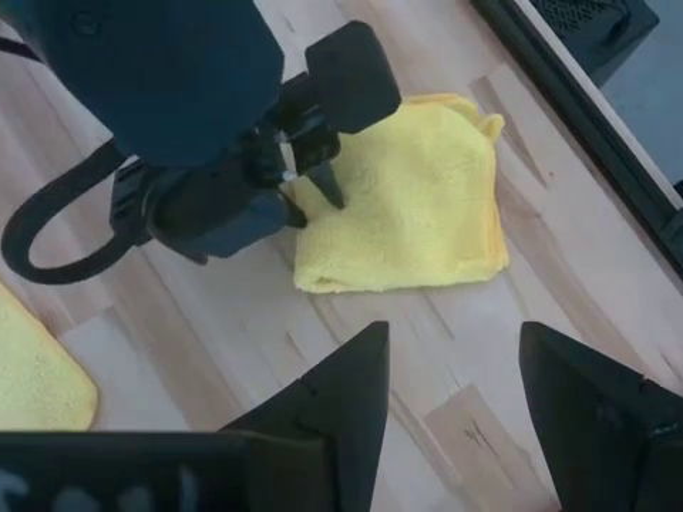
**Question:** How much farther forward along the tool axis is the folded towel @ 410,199 than the fingertips?
**Answer:** About 0.232 m along the axis.

**Question:** right shift needed to reach the folded towel @ 410,199? (Y/N)
**Answer:** N.

